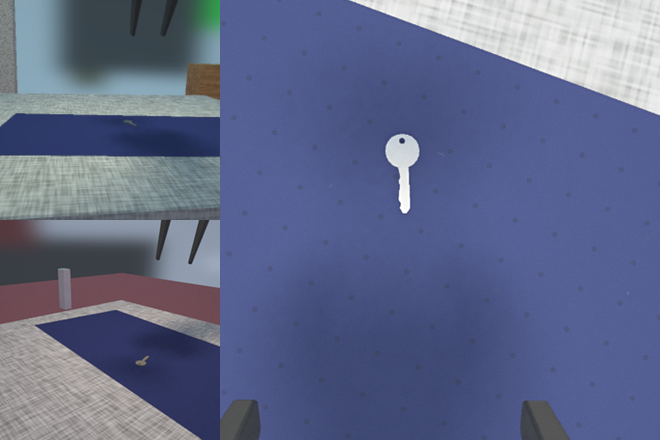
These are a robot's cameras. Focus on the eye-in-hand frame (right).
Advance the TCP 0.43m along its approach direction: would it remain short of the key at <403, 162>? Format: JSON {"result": false}
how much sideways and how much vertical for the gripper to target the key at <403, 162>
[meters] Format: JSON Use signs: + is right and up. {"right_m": 0.004, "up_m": 0.011}
